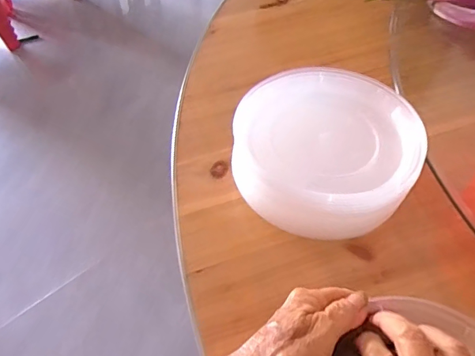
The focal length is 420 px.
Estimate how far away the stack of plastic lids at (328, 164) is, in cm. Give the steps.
Opposite edges: (231, 153), (427, 153)
Actual size ~ 20.0 cm
Apparent size = 427 - 231 = 196 px
Depth = focal length * actual size / apparent size = 420 * 20.0 / 196 = 42.9 cm
